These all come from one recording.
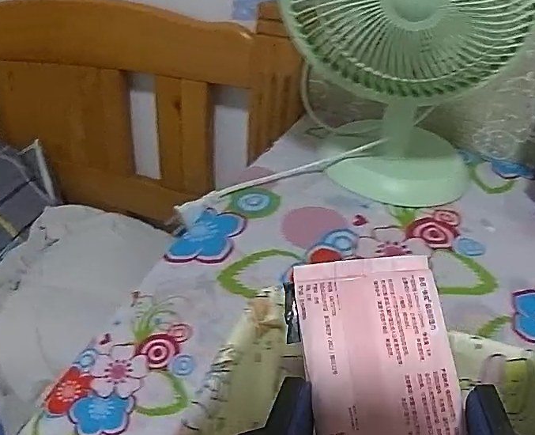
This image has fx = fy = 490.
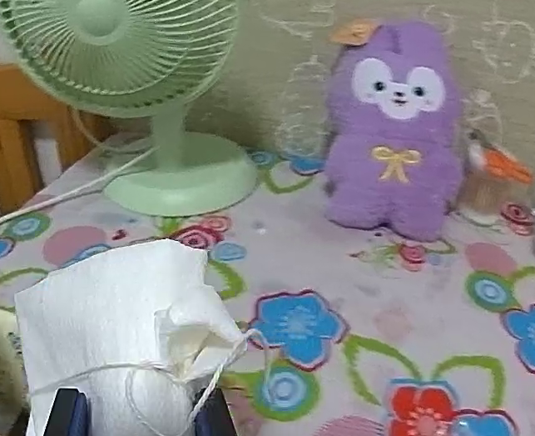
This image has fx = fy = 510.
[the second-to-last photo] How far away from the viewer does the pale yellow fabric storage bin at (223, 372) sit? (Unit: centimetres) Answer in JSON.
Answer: {"answer_cm": 19.1}
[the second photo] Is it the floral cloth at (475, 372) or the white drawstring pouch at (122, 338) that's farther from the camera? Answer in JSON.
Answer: {"answer": "floral cloth"}
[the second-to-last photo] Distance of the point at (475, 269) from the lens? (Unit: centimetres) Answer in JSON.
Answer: {"answer_cm": 39.6}
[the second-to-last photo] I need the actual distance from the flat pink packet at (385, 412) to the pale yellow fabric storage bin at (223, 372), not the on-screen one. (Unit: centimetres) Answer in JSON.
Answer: {"answer_cm": 9.3}
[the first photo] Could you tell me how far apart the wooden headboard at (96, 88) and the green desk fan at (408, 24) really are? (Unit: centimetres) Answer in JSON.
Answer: {"answer_cm": 57.7}
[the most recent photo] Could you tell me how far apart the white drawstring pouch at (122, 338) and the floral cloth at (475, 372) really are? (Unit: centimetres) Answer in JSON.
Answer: {"answer_cm": 32.3}
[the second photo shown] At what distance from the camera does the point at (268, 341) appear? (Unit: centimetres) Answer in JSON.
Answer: {"answer_cm": 36.7}
